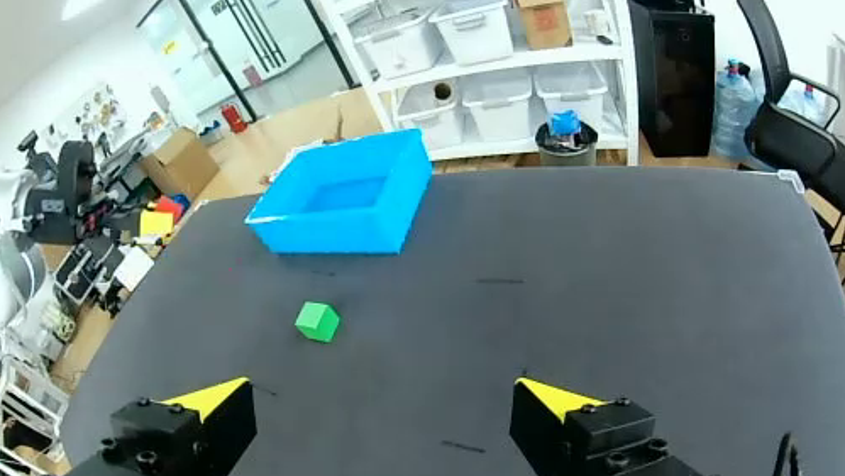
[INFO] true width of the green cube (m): 0.045
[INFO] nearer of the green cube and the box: green cube
